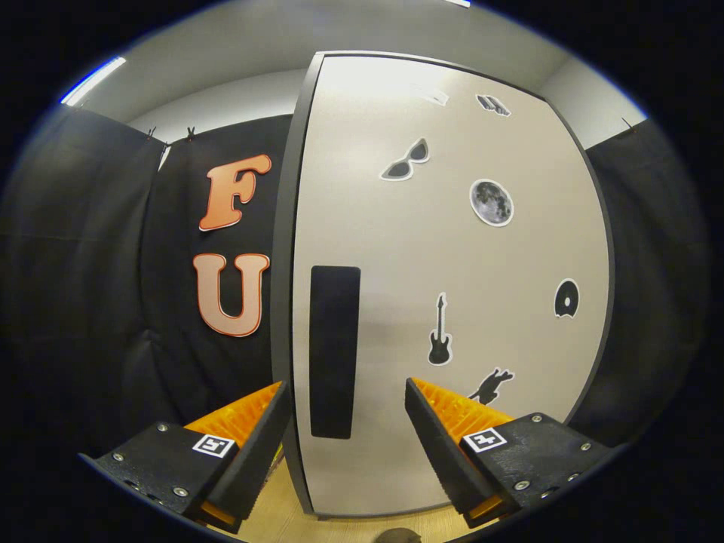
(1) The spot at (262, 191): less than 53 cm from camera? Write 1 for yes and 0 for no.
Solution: 0
